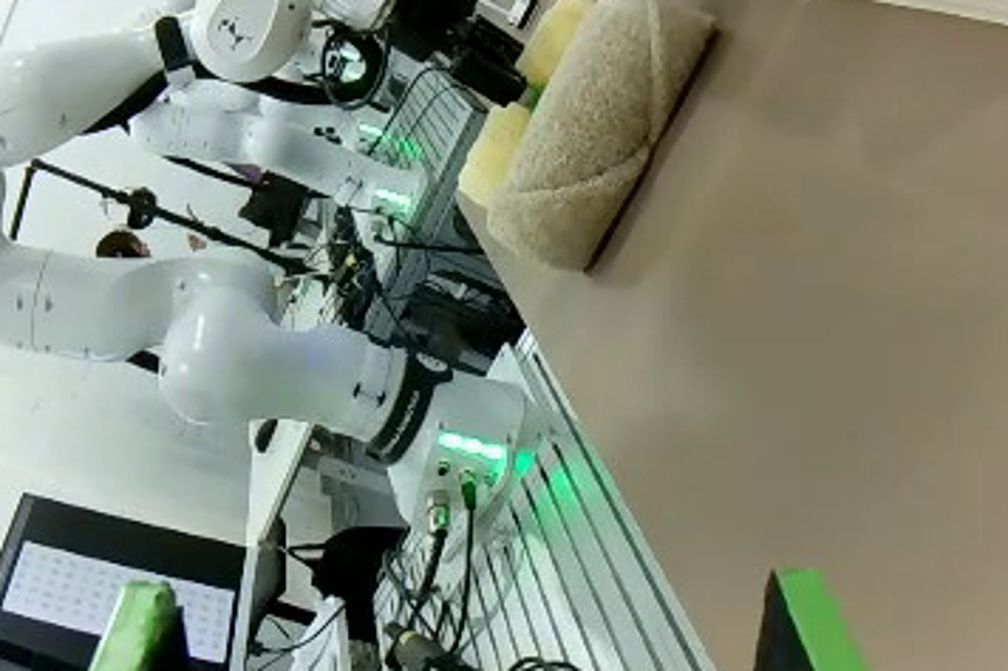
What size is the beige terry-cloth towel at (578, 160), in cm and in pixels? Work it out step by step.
Real size ~ 20.2 cm
Edge pixels: (529, 257), (658, 5)
Size in pixels = sqrt((658 - 529)**2 + (257 - 5)**2) = 283 px
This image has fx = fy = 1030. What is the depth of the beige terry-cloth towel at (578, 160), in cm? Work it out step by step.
Depth = focal length * real size / size in pixels = 1030 * 20.2 / 283 = 73.5 cm
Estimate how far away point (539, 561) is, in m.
0.975
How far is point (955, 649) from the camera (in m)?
0.328
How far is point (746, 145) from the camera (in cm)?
61.4
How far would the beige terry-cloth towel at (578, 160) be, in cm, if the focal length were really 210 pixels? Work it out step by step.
Depth = focal length * real size / size in pixels = 210 * 20.2 / 283 = 15.0 cm
